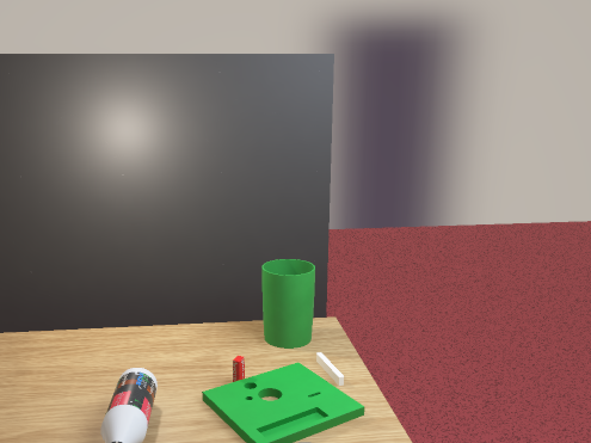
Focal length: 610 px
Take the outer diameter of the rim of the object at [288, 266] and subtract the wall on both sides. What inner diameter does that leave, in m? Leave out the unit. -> 0.10
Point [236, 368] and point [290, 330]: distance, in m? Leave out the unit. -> 0.18
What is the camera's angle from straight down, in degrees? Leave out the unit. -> 76
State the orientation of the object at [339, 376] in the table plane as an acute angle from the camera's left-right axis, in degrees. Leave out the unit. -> 68
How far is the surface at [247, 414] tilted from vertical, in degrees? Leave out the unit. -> 90
